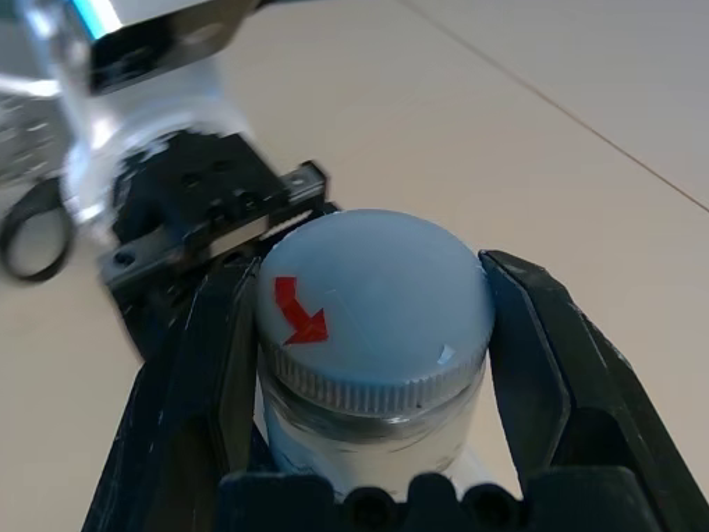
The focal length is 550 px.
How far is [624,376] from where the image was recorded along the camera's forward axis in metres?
0.087

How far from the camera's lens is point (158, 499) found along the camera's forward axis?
0.228ft

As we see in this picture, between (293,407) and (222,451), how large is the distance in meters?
0.031

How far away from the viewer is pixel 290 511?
2.42 inches

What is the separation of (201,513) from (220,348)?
0.082ft

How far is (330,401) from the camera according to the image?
0.104 metres

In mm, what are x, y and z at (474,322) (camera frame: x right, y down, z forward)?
(24, 11, 112)

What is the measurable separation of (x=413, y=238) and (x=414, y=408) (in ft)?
0.126

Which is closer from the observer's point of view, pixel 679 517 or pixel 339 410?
pixel 679 517

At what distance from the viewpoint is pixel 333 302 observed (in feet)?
0.367

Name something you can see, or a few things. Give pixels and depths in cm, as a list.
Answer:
- cap (369, 302): 11.2 cm

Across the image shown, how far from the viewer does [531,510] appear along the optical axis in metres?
0.063

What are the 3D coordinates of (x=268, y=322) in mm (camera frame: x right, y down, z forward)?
(-17, 11, 110)

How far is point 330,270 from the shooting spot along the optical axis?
0.117 meters

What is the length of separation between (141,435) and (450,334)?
0.197 ft

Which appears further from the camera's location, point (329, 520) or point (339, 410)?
point (339, 410)

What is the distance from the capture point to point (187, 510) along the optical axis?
0.079m
